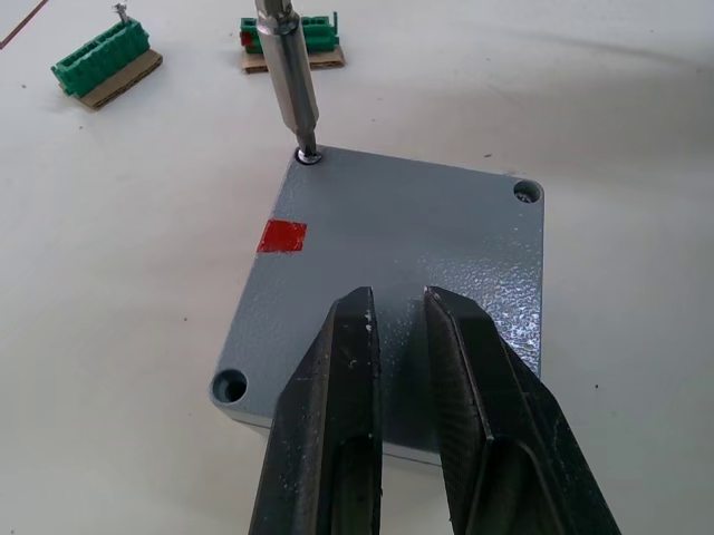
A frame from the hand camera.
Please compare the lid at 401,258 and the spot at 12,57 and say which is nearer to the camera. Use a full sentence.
Of the two, the lid at 401,258 and the spot at 12,57, the one nearest the camera is the lid at 401,258.
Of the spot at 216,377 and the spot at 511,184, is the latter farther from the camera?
Yes.
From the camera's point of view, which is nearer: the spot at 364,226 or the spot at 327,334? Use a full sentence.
Measured from the camera, the closer of the spot at 364,226 and the spot at 327,334 is the spot at 327,334.
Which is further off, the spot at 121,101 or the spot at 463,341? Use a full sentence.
Of the spot at 121,101 and the spot at 463,341, the more remote from the camera is the spot at 121,101.
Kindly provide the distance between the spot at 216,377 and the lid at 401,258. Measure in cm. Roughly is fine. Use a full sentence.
distance from the spot at 216,377 to the lid at 401,258 is roughly 5 centimeters
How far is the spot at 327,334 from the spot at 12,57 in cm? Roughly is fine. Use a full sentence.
As the crow flies, the spot at 327,334 to the spot at 12,57 is 26 centimeters.
